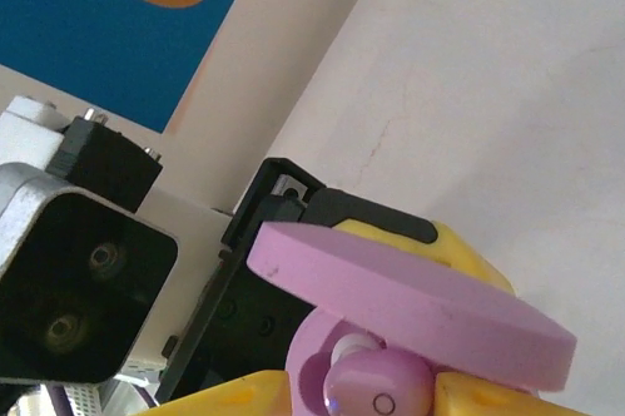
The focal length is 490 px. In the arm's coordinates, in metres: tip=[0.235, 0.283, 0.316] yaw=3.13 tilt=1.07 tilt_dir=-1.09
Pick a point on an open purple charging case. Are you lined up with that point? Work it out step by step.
Open purple charging case: at (408, 310)
Spot straight below the gripper: (362, 394)
Gap right in the image ≈ 0.021 m
Gap up in the image ≈ 0.010 m
Image right, in the arm's axes = (cos(yaw), sin(yaw)) = (cos(3.13), sin(3.13)) = (-1.000, 0.012)
Image up, in the arm's axes = (-sin(yaw), cos(yaw)) = (-0.012, -1.000)
Move = gap right × image right + gap up × image up = 0.021 × (-1.000, 0.012) + 0.010 × (-0.012, -1.000) = (-0.021, -0.010) m
Target = tip + move = (0.235, 0.283) + (-0.021, -0.010) = (0.214, 0.273) m
Length of the move = √((-0.021)² + (-0.010)²) = 0.023 m
Lined up (within 0.02 m)? 0.023 ≥ 0.02, so no
